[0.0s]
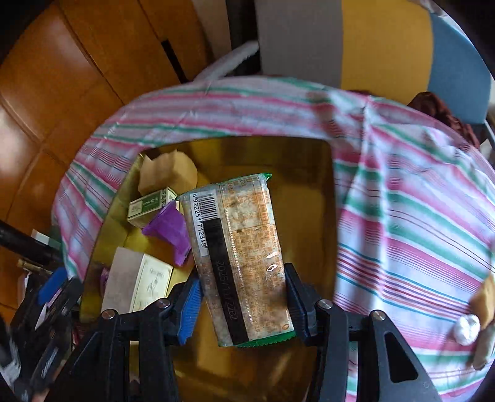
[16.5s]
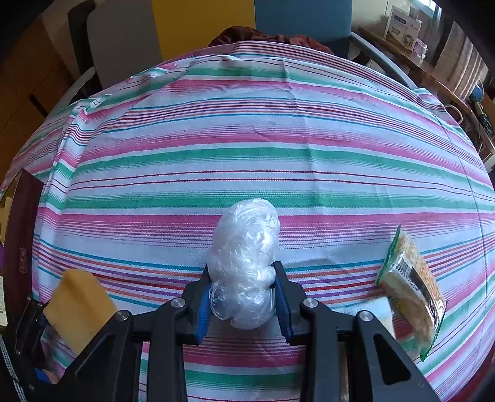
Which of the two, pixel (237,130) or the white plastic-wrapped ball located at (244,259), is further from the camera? Pixel (237,130).
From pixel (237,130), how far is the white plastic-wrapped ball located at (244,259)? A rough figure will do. Around 0.13 m.
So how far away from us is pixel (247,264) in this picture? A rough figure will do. Around 0.10 m.
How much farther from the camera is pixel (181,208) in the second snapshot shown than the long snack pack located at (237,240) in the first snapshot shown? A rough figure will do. 0.04 m.
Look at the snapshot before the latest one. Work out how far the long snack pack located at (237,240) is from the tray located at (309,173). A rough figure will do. Around 0.16 m.
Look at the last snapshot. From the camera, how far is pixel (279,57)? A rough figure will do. Around 0.19 m.
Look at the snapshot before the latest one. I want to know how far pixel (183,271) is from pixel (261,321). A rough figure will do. Around 0.14 m.
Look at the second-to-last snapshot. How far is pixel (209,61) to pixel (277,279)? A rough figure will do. Around 1.37 m.
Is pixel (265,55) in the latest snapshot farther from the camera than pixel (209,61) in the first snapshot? No.
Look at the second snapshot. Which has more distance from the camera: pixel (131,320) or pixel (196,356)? Pixel (196,356).
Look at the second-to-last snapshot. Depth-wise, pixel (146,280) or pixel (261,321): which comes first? Pixel (261,321).
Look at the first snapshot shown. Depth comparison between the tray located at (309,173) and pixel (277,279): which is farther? The tray located at (309,173).
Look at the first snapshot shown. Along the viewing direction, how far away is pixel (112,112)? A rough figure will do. Around 0.61 m.
